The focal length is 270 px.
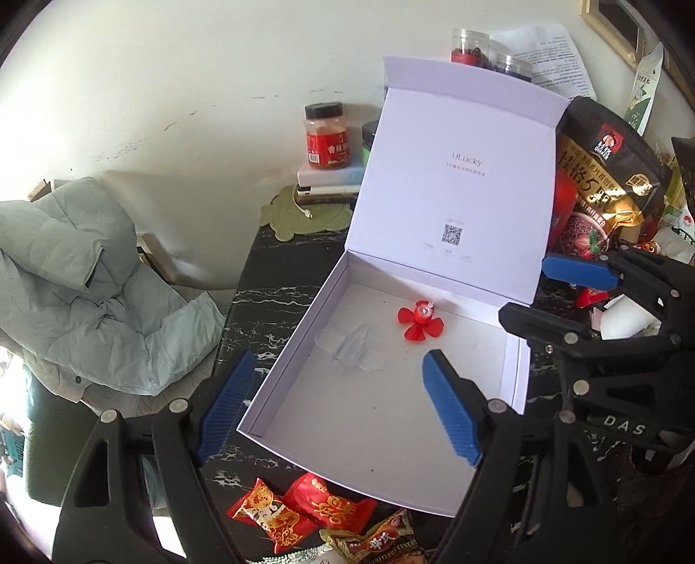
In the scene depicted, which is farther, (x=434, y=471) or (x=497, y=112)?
(x=497, y=112)

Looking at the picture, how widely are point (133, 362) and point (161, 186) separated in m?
0.419

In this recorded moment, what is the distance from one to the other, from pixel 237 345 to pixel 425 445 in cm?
23.5

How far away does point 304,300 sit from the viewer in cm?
33.4

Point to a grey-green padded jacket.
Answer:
[87, 282]

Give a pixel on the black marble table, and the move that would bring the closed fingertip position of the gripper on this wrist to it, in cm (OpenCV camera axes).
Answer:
(265, 300), offset (-9.6, -0.6, 20.8)

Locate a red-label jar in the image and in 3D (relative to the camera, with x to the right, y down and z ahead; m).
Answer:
[327,137], at (-0.019, -0.217, 0.371)

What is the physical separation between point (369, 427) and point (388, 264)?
0.569ft

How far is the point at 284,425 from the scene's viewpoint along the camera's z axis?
0.230 metres

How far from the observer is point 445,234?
264mm

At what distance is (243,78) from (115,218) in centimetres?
46.8

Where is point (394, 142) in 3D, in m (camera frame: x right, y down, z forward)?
(0.064, -0.159, 0.279)

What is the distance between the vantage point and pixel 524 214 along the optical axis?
0.233 meters

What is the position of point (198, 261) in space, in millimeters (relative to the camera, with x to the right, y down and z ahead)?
(-410, -48, 701)

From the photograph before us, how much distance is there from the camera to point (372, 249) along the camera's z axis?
293mm

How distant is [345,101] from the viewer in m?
0.376

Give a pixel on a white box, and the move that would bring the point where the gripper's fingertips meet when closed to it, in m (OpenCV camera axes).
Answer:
(369, 434), offset (0.029, 0.114, 0.091)

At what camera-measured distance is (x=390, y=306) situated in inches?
12.39

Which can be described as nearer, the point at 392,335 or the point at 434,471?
the point at 434,471

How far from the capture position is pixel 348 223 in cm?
42.2

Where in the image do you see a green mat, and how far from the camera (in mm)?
[300, 213], 446 mm

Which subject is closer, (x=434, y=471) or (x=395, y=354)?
(x=434, y=471)

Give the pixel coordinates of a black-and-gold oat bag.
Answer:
(608, 174)
